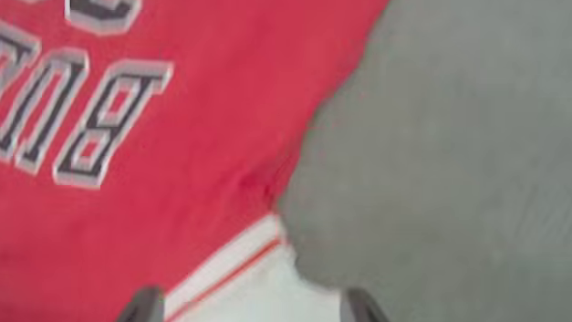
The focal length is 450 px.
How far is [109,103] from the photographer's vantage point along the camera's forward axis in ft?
0.659

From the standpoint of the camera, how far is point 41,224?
19.1cm

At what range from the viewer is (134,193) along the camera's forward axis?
0.191 m

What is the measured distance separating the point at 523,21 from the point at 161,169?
0.534 feet

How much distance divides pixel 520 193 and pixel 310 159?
3.24 inches

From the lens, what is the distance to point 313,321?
0.176 m

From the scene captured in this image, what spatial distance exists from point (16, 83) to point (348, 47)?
152mm

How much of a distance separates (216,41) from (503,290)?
15.3cm

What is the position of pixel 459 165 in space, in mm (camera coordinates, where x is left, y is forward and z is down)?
(-68, 187, 2)

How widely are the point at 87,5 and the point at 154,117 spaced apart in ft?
0.214

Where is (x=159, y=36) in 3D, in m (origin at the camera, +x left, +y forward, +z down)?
(0.057, 0.205, -0.055)

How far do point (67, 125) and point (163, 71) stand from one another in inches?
1.98

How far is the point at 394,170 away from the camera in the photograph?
0.188 meters

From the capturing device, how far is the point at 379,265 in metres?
0.179

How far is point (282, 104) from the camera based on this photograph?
19.5 centimetres

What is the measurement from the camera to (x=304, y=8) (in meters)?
0.204

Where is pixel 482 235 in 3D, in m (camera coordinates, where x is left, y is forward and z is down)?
(-0.076, 0.180, 0.029)

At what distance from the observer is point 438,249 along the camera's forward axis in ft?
0.589
